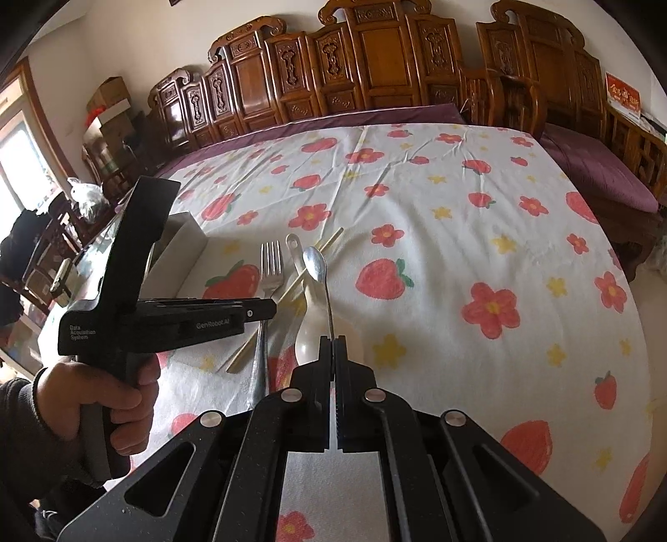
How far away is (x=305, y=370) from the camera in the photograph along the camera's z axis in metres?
0.099

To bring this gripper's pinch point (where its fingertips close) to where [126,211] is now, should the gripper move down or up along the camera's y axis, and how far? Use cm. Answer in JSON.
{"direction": "up", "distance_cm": 7.4}

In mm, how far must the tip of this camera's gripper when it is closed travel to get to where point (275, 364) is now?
100

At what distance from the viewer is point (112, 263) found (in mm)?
97

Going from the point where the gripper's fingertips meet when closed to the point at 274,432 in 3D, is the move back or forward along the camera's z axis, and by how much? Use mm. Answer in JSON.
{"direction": "back", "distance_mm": 68}

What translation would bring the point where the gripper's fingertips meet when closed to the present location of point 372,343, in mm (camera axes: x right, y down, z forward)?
(31, 13, 72)

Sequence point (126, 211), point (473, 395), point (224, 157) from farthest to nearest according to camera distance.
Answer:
point (224, 157) > point (473, 395) > point (126, 211)

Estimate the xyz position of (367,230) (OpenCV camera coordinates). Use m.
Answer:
(0.040, -0.058, 0.287)

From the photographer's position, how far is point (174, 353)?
240 mm

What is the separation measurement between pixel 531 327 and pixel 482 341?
0.051 metres

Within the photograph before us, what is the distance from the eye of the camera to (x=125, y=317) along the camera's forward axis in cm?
10.0

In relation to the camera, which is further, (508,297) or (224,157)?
(224,157)

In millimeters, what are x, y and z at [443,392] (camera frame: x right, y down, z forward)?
(81, 81, 162)

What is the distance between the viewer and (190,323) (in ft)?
0.405

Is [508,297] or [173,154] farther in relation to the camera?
[173,154]

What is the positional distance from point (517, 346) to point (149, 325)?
0.252 m

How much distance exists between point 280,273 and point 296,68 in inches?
48.50

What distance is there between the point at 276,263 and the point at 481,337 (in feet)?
0.724

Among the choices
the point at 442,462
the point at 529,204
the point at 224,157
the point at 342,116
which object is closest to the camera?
the point at 442,462

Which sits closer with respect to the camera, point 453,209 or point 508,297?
point 508,297

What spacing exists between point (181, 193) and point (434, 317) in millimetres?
648

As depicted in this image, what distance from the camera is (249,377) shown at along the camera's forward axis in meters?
0.206

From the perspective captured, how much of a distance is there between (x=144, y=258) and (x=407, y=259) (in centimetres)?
22.3

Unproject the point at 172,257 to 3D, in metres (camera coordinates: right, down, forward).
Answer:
(-0.211, -0.032, 0.292)

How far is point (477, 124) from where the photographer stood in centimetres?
64.0

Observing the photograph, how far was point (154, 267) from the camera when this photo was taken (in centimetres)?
26.3

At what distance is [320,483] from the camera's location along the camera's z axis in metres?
0.139
